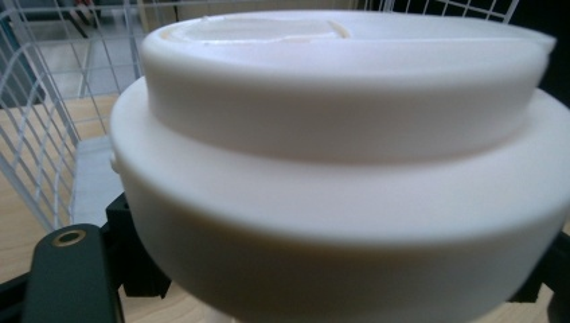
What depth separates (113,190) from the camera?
0.847 ft

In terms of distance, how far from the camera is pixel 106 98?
1.245 feet

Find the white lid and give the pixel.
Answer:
(343,86)

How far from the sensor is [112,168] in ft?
0.918
